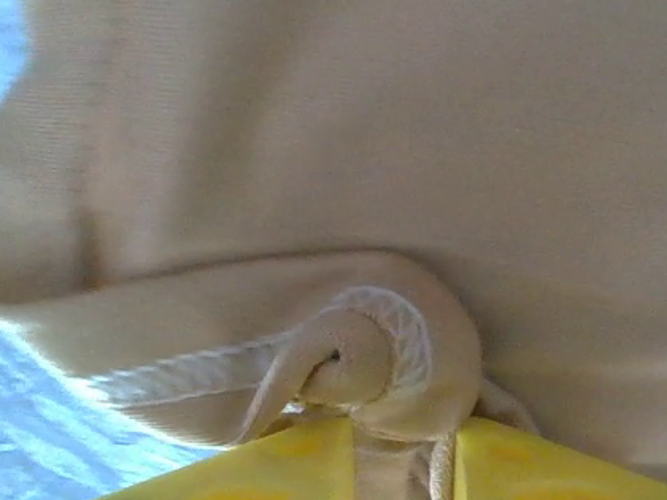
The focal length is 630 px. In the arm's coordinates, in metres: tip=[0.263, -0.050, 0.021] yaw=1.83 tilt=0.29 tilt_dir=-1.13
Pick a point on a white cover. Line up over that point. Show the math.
White cover: pixel (232, 311)
Going straight down, the gripper lands at: (399, 451)
Gap right in the image: about -0.024 m
Gap up in the image: about 0.022 m
Image right, in the arm's axes = (cos(yaw), sin(yaw)) = (cos(1.83), sin(1.83)) = (-0.256, 0.967)
Image up, in the arm's axes = (-sin(yaw), cos(yaw)) = (-0.967, -0.256)
Move = gap right * image right + gap up * image up = -0.024 * (-0.256, 0.967) + 0.022 * (-0.967, -0.256) = (-0.015, -0.029) m
Goal = tip + move = (0.263, -0.050) + (-0.015, -0.029) = (0.248, -0.079) m
Distance to move = sqrt((-0.015)^2 + (-0.029)^2) = 0.033 m
Lined up already (within 0.02 m)? 0.033 >= 0.02, so no
